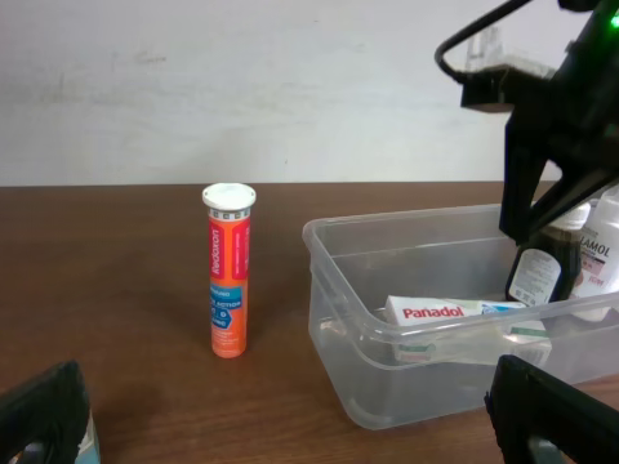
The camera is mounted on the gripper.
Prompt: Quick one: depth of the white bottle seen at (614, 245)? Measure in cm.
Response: approximately 37 cm

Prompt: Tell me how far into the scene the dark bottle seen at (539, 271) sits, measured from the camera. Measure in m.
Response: approximately 0.38 m

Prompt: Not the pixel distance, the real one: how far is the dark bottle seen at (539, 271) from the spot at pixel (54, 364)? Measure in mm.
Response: approximately 409 mm

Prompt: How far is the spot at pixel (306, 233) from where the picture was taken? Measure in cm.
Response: approximately 32 cm

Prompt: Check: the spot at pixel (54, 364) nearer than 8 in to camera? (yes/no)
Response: no

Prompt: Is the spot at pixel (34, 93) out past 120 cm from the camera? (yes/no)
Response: no

